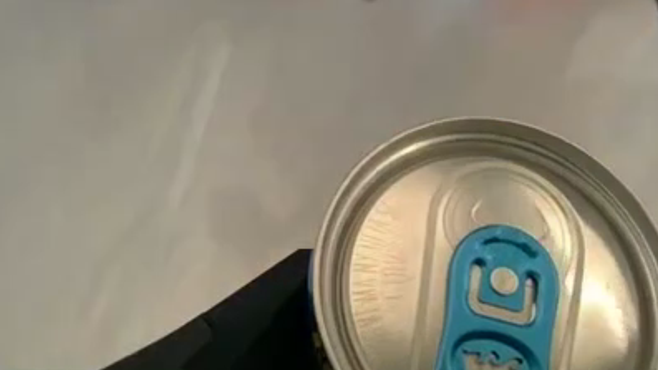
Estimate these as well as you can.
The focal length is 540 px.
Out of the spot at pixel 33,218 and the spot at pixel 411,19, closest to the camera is the spot at pixel 33,218.
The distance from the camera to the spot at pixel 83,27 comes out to 0.358 m.
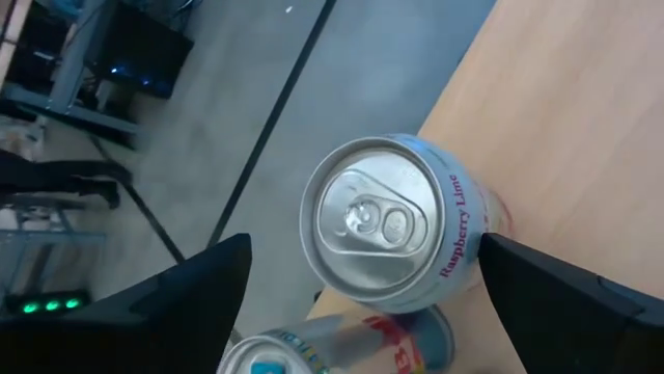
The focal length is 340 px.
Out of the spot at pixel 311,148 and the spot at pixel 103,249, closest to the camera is the spot at pixel 311,148.
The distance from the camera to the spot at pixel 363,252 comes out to 0.115 m.
